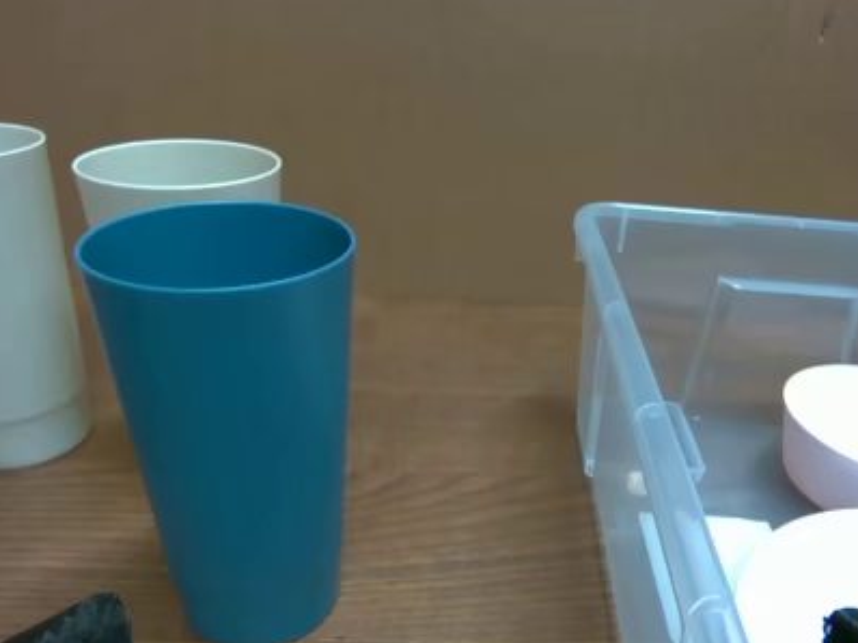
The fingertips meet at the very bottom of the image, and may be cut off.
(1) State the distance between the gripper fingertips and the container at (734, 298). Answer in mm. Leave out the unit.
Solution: 375
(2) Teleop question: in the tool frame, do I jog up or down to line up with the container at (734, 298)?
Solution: down
